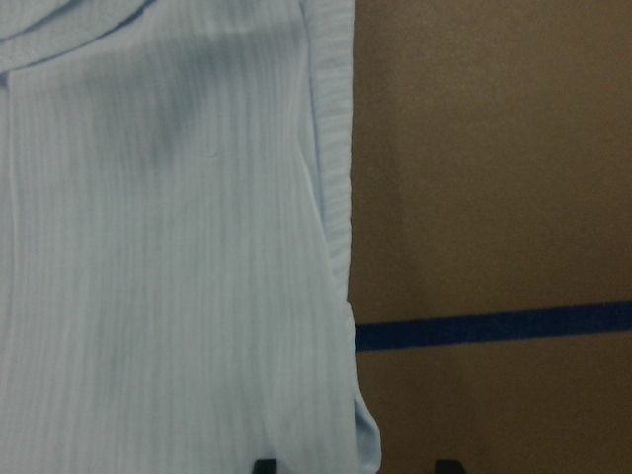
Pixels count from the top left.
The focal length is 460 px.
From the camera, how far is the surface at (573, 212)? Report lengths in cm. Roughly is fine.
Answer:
16 centimetres, roughly.
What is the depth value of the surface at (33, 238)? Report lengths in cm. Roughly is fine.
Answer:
The surface at (33, 238) sits about 18 centimetres away.
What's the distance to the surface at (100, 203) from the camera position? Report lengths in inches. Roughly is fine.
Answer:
The depth is 7 inches.
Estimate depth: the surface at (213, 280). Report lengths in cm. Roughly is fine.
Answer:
I'd say 16 centimetres.
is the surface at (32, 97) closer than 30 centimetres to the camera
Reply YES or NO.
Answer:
YES
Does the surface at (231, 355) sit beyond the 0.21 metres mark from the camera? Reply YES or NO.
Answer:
NO
